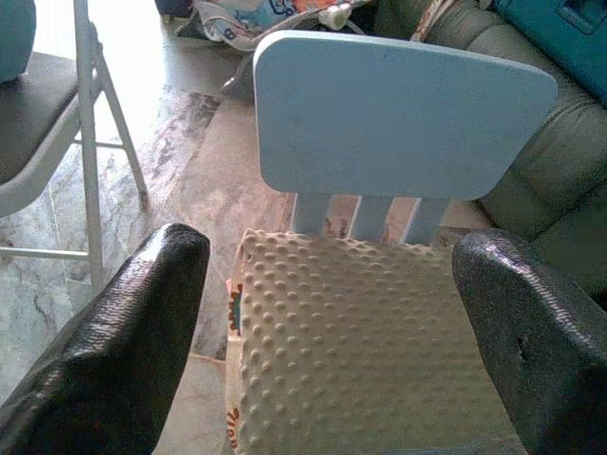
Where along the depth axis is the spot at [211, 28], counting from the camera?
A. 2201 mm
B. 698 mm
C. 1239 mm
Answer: C. 1239 mm
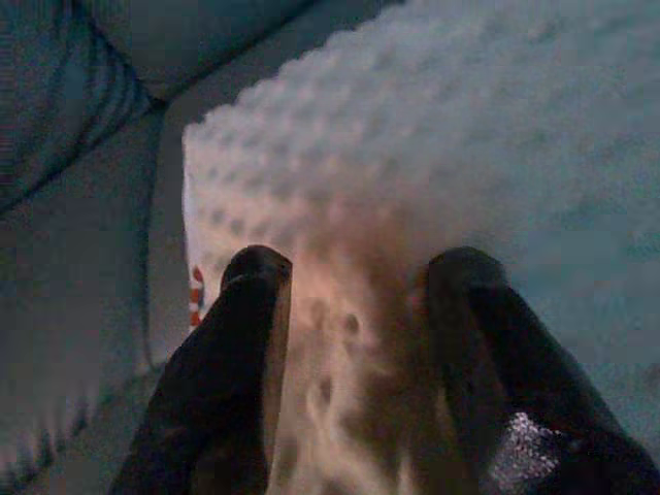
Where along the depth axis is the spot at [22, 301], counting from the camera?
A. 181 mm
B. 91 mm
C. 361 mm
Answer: C. 361 mm
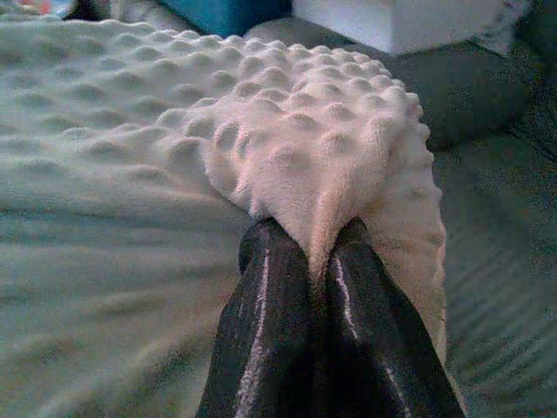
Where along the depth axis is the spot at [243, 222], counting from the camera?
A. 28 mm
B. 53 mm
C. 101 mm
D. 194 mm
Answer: C. 101 mm
